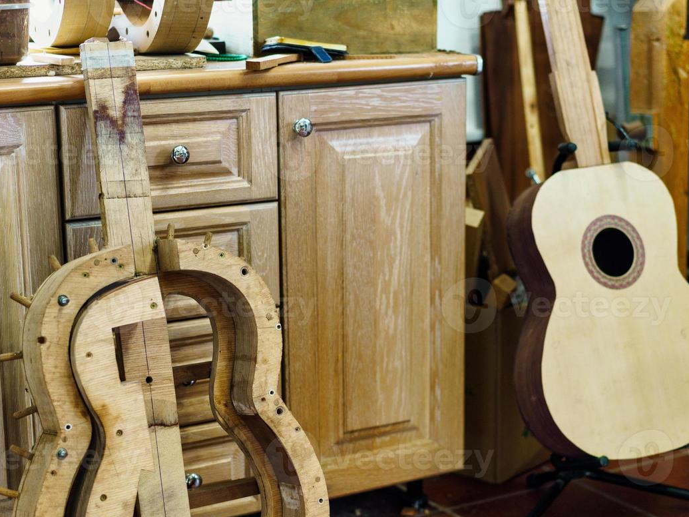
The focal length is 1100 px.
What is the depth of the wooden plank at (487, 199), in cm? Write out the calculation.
Endpoints: (476, 148), (512, 275)
Real size: about 30.1 cm
Size in pixels = sqrt((512 - 476)^2 + (275 - 148)^2) = 132 px
Depth = focal length * real size / size in pixels = 1100 * 30.1 / 132 = 250.8 cm
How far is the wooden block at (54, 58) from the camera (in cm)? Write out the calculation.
Endpoints: (28, 55), (80, 62)
Real size: about 8.9 cm
Size in pixels = sqrt((80 - 28)^2 + (62 - 55)^2) = 52 px
Depth = focal length * real size / size in pixels = 1100 * 8.9 / 52 = 188.3 cm
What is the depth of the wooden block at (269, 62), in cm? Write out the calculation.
Endpoints: (245, 67), (299, 56)
Real size: about 9.6 cm
Size in pixels = sqrt((299 - 245)^2 + (67 - 56)^2) = 55 px
Depth = focal length * real size / size in pixels = 1100 * 9.6 / 55 = 192.0 cm
